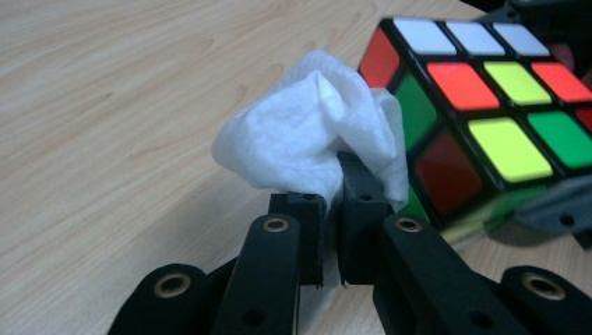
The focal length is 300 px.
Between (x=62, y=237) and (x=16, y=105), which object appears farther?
(x=16, y=105)

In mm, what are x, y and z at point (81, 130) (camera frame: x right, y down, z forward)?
(-138, -24, 194)

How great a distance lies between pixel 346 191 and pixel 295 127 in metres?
0.025

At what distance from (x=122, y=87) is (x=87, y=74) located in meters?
0.030

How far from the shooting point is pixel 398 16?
0.338 metres

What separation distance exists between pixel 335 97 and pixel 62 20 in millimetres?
286

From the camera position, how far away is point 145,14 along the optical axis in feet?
0.905

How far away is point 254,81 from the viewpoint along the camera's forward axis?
24.2cm

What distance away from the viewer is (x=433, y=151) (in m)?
0.112

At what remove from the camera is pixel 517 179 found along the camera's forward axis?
0.094m

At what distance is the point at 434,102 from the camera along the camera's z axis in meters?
0.108

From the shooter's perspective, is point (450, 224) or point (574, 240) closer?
point (450, 224)

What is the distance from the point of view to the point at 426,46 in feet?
0.392

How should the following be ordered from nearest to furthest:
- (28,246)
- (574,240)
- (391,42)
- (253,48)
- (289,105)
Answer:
(289,105) → (391,42) → (28,246) → (574,240) → (253,48)

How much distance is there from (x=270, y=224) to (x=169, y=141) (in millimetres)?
150

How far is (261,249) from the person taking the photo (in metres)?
0.064

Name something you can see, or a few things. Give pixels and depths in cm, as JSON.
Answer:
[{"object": "crumpled wipe", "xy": [312, 136], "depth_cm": 9.2}]

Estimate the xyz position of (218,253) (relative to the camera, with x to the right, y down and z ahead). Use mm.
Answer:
(-41, 45, 160)
